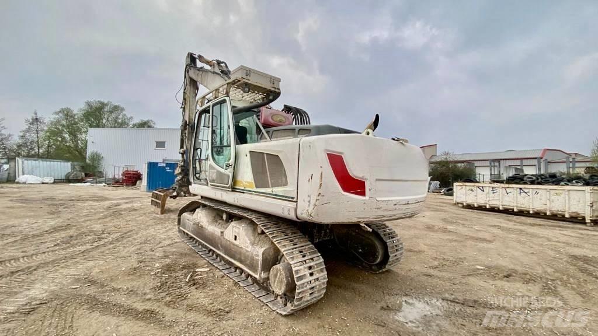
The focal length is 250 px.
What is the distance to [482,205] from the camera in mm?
11875

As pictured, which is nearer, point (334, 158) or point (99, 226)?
point (334, 158)

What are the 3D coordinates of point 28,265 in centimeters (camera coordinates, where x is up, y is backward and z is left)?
(-151, -392, 419)

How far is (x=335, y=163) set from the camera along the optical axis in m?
2.31

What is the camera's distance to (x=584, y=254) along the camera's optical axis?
17.4ft

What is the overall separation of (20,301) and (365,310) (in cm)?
392

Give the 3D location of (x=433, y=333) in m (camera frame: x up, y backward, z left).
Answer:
(-1.63, -2.50, -1.33)

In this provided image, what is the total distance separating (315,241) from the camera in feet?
12.6

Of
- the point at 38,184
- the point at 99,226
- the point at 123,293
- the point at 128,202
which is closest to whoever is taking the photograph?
the point at 123,293

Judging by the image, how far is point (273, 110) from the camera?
4.16 meters

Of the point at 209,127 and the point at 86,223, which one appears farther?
the point at 86,223

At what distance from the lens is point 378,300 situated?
3.11 m

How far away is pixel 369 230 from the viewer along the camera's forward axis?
4035 millimetres

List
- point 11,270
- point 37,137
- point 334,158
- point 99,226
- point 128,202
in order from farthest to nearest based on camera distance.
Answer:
point 37,137 → point 128,202 → point 99,226 → point 11,270 → point 334,158

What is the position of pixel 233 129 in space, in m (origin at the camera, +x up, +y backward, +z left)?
(0.54, -3.55, 0.92)

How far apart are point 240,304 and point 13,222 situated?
7.87m

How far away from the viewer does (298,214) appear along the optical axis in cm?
250

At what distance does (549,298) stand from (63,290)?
6.22 meters

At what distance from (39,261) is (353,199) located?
202 inches

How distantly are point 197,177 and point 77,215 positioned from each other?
6.14m

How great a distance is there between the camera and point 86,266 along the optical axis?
3.92 metres

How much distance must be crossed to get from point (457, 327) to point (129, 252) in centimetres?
514

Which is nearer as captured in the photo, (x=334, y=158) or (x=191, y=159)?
(x=334, y=158)
